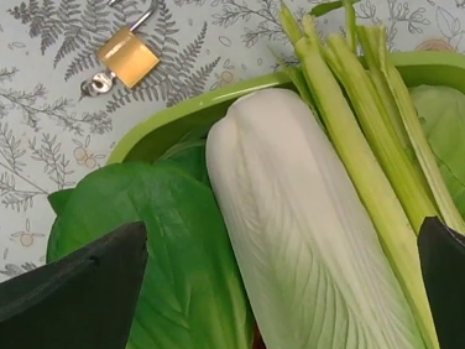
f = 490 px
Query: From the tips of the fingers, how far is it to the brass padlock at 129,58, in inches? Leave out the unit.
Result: 10.0
